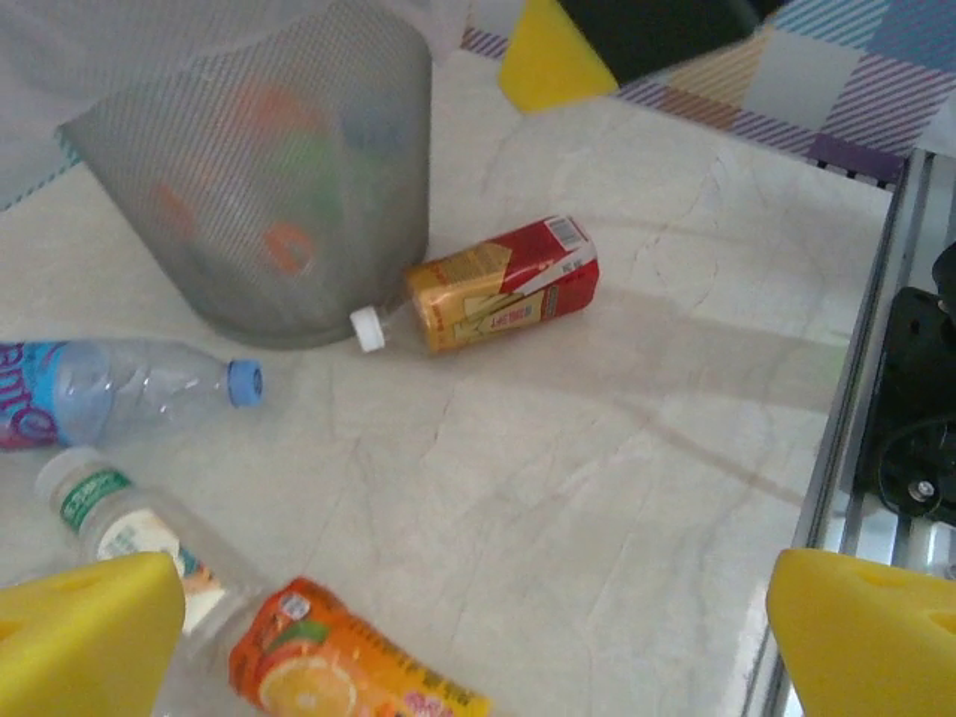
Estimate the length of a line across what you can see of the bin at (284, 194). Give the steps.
Real size ≈ 19.9 cm
Edge pixels: (150, 249), (429, 131)
Size in pixels = √((429 - 150)² + (249 - 131)²) = 303 px
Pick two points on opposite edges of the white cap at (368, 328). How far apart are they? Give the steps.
Real size ≈ 2.9 cm
Edge pixels: (361, 309), (376, 349)
Size in pixels = √((376 - 361)² + (349 - 309)²) = 43 px
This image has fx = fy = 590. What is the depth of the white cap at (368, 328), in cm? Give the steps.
Distance from the camera = focal length × real size / size in pixels = 590 × 2.9 / 43 = 39.8 cm
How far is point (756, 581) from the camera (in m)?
0.356
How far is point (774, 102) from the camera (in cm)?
63.5
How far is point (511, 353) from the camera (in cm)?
45.1
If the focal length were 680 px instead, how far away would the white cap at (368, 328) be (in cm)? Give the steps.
Distance from the camera = focal length × real size / size in pixels = 680 × 2.9 / 43 = 45.9 cm
